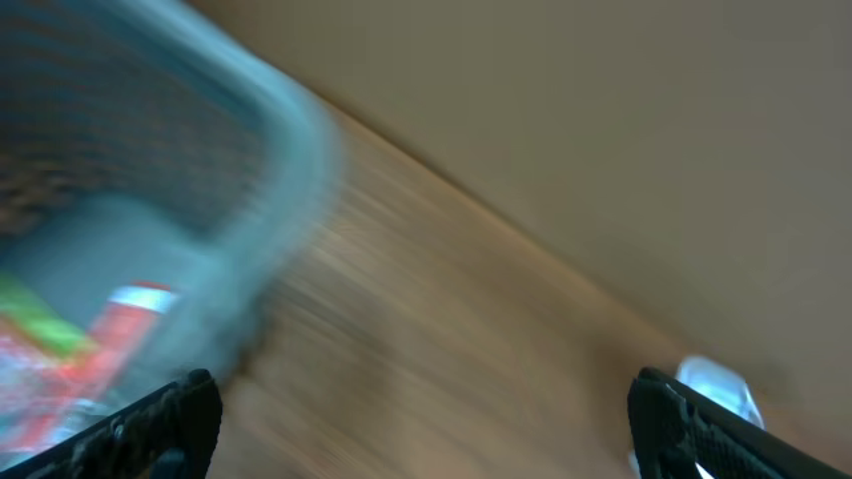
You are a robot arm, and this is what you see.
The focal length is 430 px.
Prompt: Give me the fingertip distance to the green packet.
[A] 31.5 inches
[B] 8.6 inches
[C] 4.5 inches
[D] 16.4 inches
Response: [D] 16.4 inches

